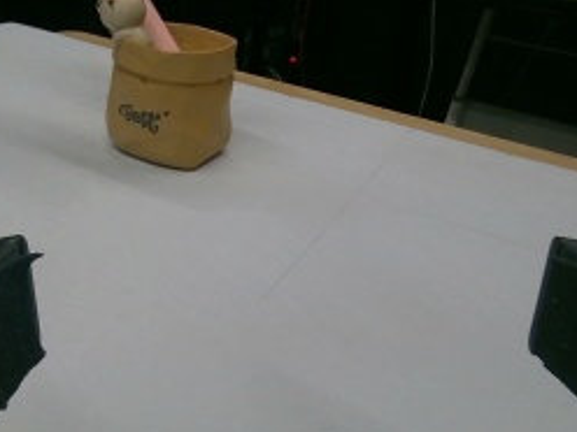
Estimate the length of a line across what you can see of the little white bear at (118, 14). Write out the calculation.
True span ≈ 2.6 cm
Edges: (102, 16), (146, 12)
Span in pixels = √((146 - 102)² + (16 - 12)²) = 44 px
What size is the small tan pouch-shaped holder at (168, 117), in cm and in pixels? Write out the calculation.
True span ≈ 7.5 cm
Edges: (111, 91), (229, 100)
Span in pixels = √((229 - 111)² + (100 - 91)²) = 118 px
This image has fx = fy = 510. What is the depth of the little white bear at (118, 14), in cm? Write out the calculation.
Depth = focal length × true span / span in pixels = 510 × 2.6 / 44 = 30.1 cm
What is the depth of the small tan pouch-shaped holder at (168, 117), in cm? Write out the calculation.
Depth = focal length × true span / span in pixels = 510 × 7.5 / 118 = 32.4 cm
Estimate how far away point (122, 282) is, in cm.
23.2
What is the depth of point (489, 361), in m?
0.209
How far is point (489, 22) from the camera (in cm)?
141.9
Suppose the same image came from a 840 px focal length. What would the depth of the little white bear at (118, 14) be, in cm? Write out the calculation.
Depth = focal length × true span / span in pixels = 840 × 2.6 / 44 = 49.6 cm
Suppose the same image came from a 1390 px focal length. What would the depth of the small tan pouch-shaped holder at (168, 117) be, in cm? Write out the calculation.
Depth = focal length × true span / span in pixels = 1390 × 7.5 / 118 = 88.3 cm
